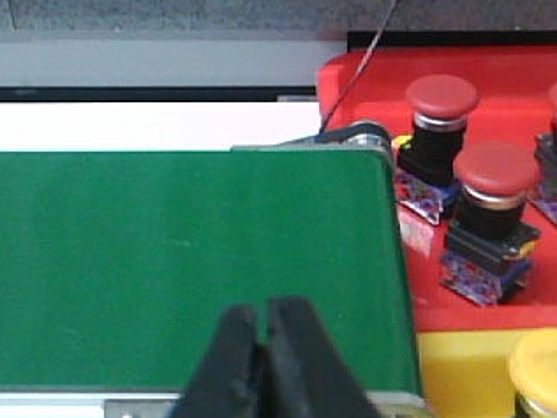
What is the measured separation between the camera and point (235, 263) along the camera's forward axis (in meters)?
0.359

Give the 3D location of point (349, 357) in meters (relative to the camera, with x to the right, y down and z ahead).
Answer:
(0.025, 0.053, 0.318)

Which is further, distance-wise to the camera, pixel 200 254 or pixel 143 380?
pixel 200 254

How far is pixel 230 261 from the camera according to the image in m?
0.360

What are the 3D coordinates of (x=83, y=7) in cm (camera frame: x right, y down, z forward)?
(-12.5, -12.9, 54.8)

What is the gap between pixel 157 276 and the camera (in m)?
0.354

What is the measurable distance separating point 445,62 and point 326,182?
0.698 ft

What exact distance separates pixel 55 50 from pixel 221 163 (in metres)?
0.223

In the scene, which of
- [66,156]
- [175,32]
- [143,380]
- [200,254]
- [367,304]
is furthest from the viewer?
[175,32]

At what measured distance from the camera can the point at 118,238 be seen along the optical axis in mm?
372

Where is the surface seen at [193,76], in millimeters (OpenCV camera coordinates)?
(-60, -92, 599)

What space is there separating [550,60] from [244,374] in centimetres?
52.6

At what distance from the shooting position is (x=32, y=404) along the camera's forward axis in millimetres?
310

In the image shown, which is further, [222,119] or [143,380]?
[222,119]

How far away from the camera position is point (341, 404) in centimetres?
8.8

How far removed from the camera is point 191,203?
0.391 metres

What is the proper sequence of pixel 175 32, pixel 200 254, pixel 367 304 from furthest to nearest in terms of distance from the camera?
1. pixel 175 32
2. pixel 200 254
3. pixel 367 304

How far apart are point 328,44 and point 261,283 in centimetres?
26.7

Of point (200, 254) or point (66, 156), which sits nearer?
point (200, 254)

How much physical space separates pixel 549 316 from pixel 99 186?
0.686ft

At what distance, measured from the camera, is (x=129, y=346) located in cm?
32.4

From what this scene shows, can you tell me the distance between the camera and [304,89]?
60.8 centimetres

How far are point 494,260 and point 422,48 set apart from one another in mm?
218
